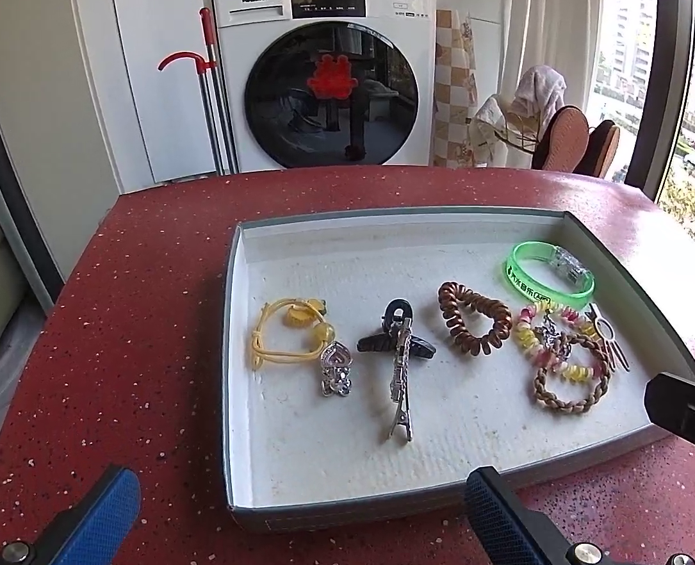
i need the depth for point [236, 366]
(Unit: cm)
20.1 centimetres
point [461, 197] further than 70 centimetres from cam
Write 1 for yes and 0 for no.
0
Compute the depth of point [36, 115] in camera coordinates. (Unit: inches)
24.5 inches
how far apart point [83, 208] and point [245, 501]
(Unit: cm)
92.2 centimetres
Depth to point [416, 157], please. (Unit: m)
1.254 metres
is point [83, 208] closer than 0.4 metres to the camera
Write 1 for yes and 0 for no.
0
